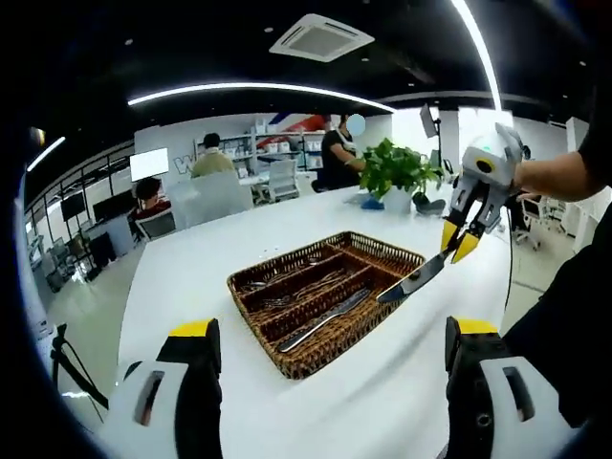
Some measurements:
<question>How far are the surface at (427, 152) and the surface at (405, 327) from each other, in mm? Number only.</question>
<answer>5329</answer>
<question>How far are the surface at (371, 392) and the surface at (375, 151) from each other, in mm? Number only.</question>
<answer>843</answer>
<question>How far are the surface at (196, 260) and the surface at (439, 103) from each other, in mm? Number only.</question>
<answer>5815</answer>
